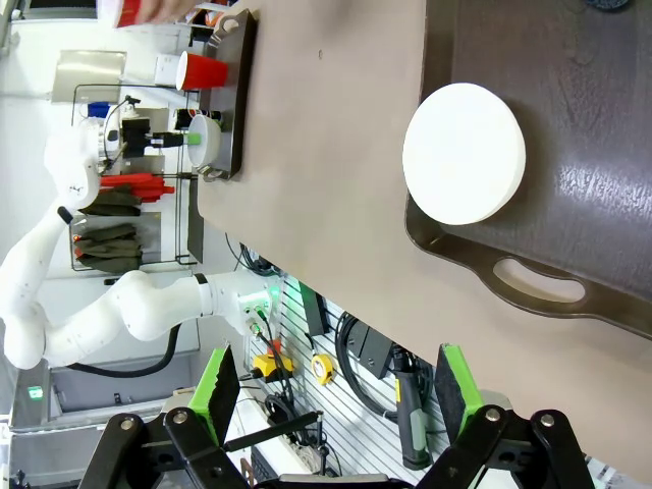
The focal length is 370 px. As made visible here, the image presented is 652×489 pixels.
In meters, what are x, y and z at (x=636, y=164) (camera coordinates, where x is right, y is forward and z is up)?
(0.225, 0.196, 0.064)

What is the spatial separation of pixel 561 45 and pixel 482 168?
5.33 inches

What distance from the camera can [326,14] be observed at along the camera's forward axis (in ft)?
1.595

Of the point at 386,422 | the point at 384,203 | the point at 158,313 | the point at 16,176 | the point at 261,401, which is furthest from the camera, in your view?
the point at 16,176

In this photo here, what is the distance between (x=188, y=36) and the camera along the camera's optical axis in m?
3.280

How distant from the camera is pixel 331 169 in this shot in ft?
1.659

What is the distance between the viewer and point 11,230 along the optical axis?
9.555 ft

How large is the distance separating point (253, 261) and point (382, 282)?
25.76 inches

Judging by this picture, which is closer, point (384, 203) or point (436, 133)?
point (436, 133)

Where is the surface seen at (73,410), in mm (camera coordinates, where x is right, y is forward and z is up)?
(-3309, 3733, -2058)

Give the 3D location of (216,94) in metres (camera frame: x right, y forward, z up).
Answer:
(-0.288, 0.880, 0.414)

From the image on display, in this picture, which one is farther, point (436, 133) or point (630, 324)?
point (436, 133)

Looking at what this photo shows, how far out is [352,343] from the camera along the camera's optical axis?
0.711m

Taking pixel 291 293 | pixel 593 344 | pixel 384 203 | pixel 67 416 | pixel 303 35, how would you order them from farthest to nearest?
1. pixel 67 416
2. pixel 291 293
3. pixel 303 35
4. pixel 384 203
5. pixel 593 344

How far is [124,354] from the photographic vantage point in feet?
13.403

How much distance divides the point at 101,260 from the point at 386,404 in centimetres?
410.8

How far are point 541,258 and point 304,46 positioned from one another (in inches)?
19.11

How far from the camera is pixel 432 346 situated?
381 mm

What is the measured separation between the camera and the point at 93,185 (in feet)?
2.118

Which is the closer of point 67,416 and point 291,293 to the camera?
point 291,293

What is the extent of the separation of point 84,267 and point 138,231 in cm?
79.4

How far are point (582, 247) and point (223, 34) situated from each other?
36.53 inches

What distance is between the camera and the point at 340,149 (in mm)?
486
